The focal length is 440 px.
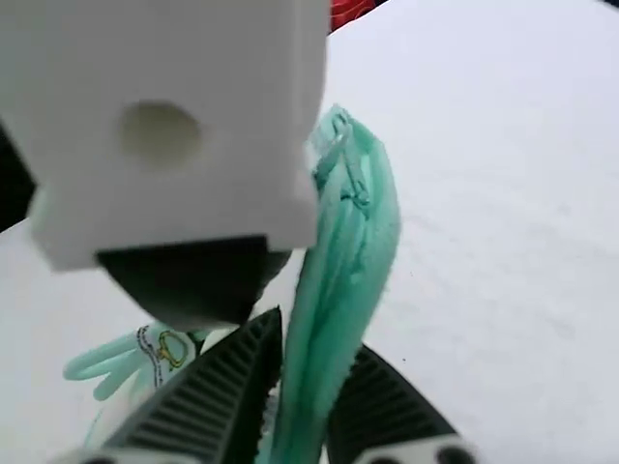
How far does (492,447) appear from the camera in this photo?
19.9cm

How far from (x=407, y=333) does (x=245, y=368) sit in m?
0.17

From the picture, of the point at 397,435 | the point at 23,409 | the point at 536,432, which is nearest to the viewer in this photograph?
the point at 397,435

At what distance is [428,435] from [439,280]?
200 mm

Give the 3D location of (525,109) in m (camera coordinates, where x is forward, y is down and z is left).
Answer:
(0.374, -0.105, -0.184)

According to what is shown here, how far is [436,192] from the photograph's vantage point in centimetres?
32.8

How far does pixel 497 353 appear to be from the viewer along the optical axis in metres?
0.23

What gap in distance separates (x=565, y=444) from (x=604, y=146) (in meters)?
0.23

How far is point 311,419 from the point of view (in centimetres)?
9.6

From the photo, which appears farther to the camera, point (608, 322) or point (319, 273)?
point (608, 322)

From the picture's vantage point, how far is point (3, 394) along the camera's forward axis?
28.9 cm

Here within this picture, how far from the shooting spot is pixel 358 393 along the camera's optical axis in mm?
93

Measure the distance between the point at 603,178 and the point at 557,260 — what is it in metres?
0.08

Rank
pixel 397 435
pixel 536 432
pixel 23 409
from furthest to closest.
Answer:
pixel 23 409 > pixel 536 432 > pixel 397 435

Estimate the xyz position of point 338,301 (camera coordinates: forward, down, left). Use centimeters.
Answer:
(9.9, 1.6, -0.7)

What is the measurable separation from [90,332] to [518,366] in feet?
0.90

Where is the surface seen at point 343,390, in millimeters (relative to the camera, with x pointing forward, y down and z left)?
(96, 34, -8)

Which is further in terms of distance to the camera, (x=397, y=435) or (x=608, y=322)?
(x=608, y=322)

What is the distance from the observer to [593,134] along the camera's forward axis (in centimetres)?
33.2

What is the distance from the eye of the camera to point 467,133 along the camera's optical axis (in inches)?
14.62

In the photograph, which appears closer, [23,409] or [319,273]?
[319,273]

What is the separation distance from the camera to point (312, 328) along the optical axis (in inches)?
3.94

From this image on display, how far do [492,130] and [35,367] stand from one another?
0.39 m
